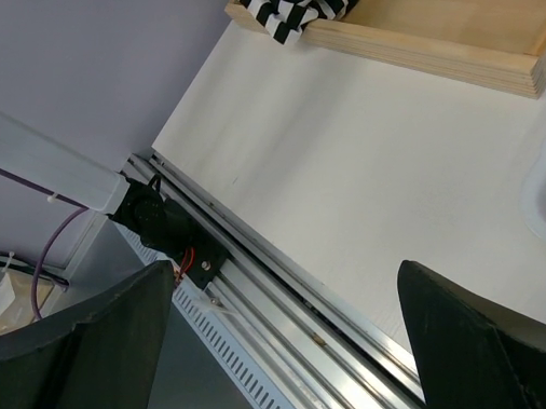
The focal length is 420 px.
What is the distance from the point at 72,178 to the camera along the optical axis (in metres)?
0.514

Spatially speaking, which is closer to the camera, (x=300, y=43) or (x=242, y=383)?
(x=242, y=383)

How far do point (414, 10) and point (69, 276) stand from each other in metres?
0.800

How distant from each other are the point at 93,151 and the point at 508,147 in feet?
2.415

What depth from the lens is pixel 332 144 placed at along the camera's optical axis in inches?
22.32

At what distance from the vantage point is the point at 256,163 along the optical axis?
0.648m

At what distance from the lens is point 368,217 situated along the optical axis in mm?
494

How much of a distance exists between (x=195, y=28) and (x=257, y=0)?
0.917 ft

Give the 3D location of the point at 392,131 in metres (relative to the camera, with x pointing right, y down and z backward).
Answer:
(0.147, -0.090, -0.516)

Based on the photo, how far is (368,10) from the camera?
24.02 inches

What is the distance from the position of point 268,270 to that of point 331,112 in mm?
234

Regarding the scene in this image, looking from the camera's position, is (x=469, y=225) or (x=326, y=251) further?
(x=326, y=251)

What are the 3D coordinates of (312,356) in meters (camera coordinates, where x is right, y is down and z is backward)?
(0.045, 0.172, -0.472)

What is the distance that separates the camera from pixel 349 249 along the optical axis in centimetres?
49.4

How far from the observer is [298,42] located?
0.689 m

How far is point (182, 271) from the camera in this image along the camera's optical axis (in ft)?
2.113

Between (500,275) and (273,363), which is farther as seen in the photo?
(273,363)

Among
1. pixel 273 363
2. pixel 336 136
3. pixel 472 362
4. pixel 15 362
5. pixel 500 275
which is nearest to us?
pixel 15 362

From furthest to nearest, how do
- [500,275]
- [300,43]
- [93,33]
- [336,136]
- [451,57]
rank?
[93,33]
[300,43]
[336,136]
[451,57]
[500,275]

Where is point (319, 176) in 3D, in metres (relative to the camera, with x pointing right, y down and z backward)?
(0.063, -0.037, -0.561)

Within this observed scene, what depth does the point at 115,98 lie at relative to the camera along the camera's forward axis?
2.728 feet

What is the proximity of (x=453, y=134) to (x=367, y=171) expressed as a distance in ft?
0.354

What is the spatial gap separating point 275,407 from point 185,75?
673mm
